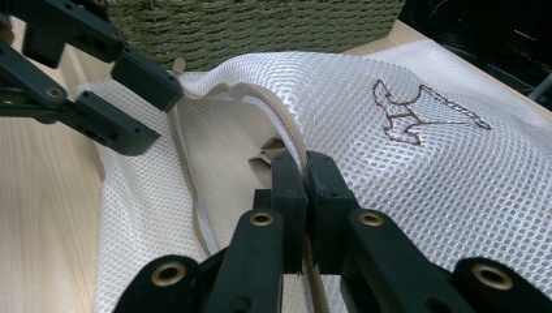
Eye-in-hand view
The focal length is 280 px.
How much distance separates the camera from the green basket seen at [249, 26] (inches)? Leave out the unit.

10.7

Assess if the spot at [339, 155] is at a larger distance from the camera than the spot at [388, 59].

No.

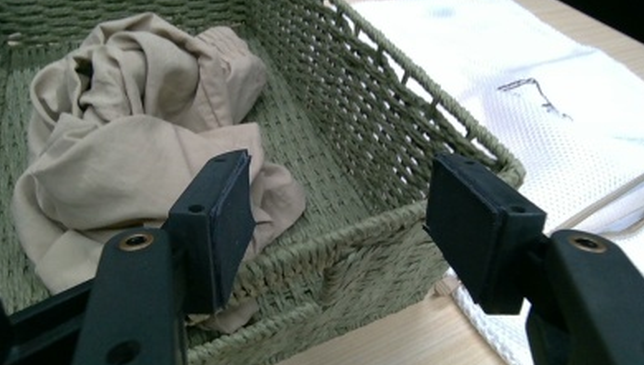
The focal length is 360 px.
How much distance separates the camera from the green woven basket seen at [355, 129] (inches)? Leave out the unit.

10.3

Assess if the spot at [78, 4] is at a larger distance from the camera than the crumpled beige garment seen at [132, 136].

Yes.

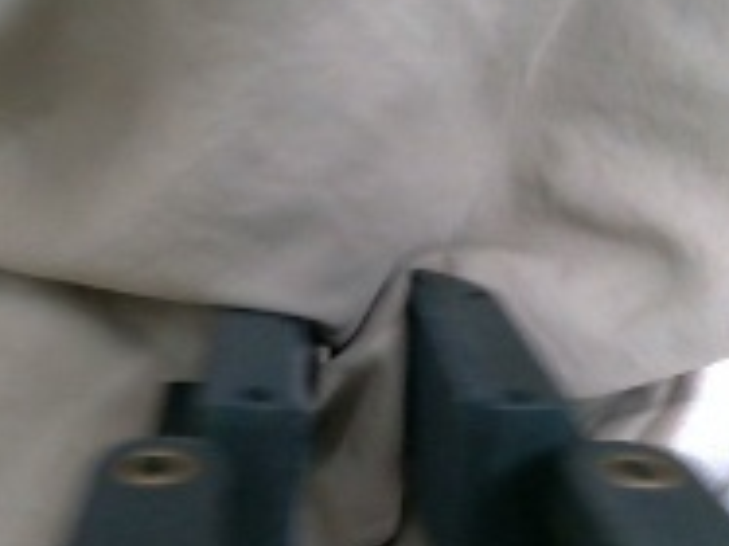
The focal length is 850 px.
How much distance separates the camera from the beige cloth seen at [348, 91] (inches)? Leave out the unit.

3.7

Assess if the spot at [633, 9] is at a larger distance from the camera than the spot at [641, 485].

Yes.

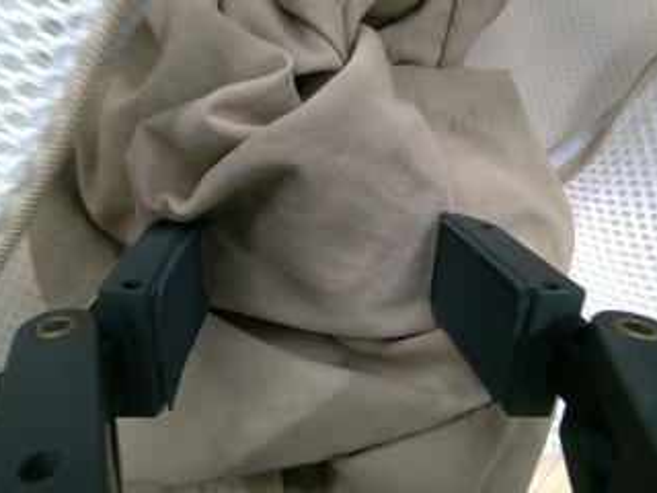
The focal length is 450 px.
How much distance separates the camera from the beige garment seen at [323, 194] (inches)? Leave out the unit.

3.5

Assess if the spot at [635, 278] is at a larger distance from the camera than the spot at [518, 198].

Yes.

